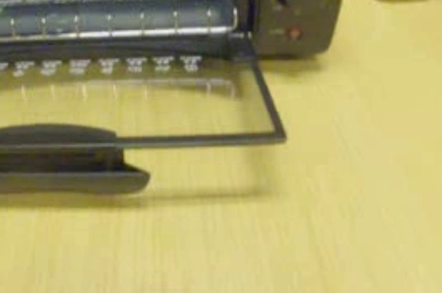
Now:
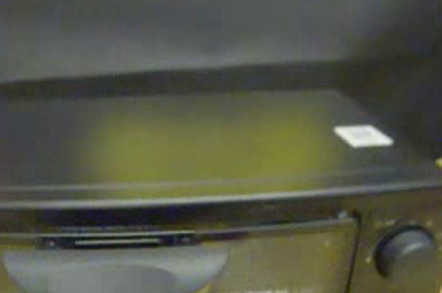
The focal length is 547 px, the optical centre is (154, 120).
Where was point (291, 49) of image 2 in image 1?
out of view
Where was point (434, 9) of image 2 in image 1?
out of view
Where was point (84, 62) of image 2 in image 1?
out of view
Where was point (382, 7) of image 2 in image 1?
out of view
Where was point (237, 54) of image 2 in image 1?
out of view
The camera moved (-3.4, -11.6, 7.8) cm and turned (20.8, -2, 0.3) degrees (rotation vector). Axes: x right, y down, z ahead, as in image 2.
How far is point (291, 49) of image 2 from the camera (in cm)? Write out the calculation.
Same point in image 1: out of view, so can't triangulate
Depth by eye ≈ 67.3 cm
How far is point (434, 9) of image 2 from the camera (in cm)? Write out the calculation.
Same point in image 1: out of view, so can't triangulate
Depth by eye ≈ 67.0 cm
